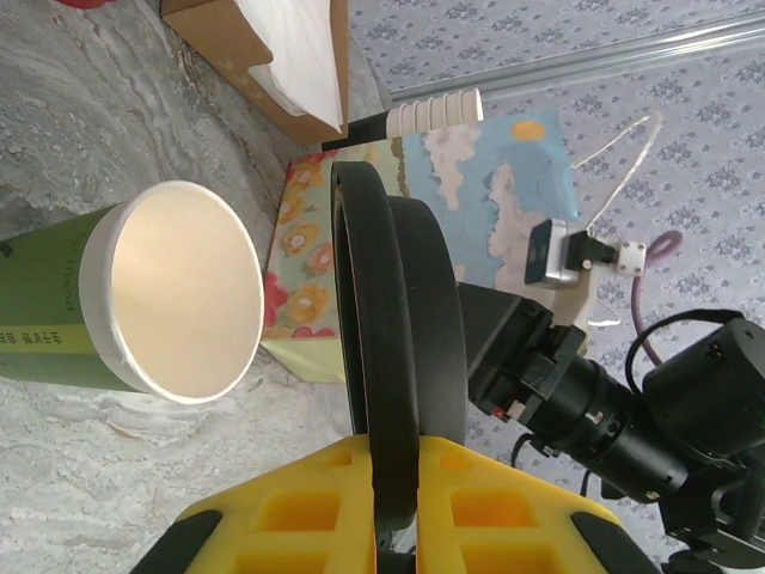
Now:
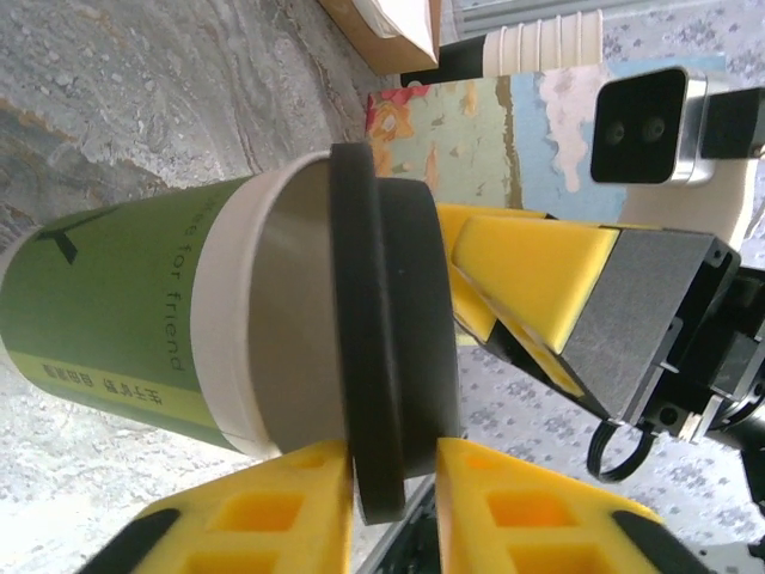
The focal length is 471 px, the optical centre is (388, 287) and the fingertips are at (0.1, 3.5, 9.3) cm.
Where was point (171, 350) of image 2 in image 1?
[66, 297]
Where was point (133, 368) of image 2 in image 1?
[41, 320]
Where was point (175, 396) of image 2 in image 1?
[69, 332]
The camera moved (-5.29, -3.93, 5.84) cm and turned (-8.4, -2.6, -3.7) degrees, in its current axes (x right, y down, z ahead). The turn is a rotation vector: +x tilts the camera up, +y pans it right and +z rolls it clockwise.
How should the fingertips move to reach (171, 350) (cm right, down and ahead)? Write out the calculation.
In image 1: (66, 297)
Lens distortion: small
Corrected for the turn = (66, 297) rotated by (8.4, 2.6, 3.7) degrees = (95, 209)
Parallax in y = 209 - 350 = -141 px
Pixels from centre = 209 - 287 = -78 px
Depth = (focal length · move down - pixels from centre · move ahead) / parallax = (471 · (-3.93) - (-78) · 5.84) / (-141) = (-1851.03 - (-455.52)) / (-141) = -1395.51 / (-141) = 9.9 cm
Right of the camera = (x - centre x) · depth / focal length = (171 - 388) · 9.9 / 471 = -4.6 cm
Down from the camera = (y - centre y) · depth / focal length = (350 - 287) · 9.9 / 471 = 1.3 cm
Offset = (right, down, depth) - fingertips = (-4.6, 1.3, 9.9) - (0.1, 3.5, 9.3) = (-4.7, -2.2, 0.6) cm
Between the fingers? maybe
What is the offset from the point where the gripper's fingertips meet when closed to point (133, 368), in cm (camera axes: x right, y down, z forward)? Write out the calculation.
In image 1: (41, 320)
Lens distortion: small
Corrected for the turn = (41, 320) rotated by (8.4, 2.6, 3.7) degrees = (73, 230)
Parallax in y = 230 - 368 = -138 px
Pixels from centre = 230 - 287 = -57 px
Depth = (focal length · move down - pixels from centre · move ahead) / parallax = (471 · (-3.93) - (-57) · 5.84) / (-138) = (-1851.03 - (-332.88)) / (-138) = -1518.15 / (-138) = 11.0 cm
Right of the camera = (x - centre x) · depth / focal length = (133 - 388) · 11.0 / 471 = -6.0 cm
Down from the camera = (y - centre y) · depth / focal length = (368 - 287) · 11.0 / 471 = 1.9 cm
Offset = (right, down, depth) - fingertips = (-6.0, 1.9, 11.0) - (0.1, 3.5, 9.3) = (-6.1, -1.6, 1.7) cm
Between the fingers? no
